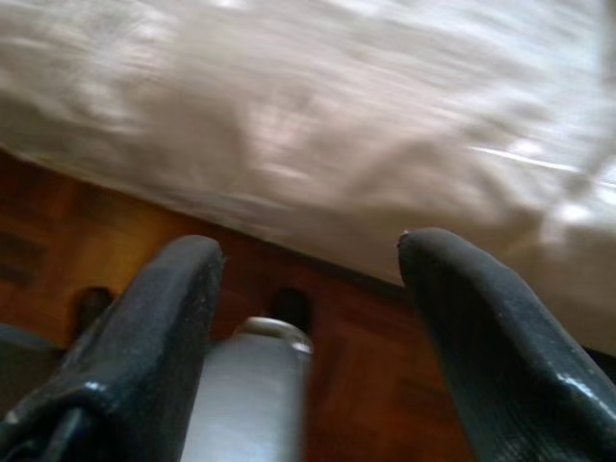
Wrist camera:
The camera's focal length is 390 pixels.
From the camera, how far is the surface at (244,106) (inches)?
9.8
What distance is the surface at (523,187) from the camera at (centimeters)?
24.1
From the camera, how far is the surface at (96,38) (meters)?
0.248
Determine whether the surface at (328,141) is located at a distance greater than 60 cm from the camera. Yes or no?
No
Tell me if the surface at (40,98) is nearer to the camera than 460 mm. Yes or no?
Yes
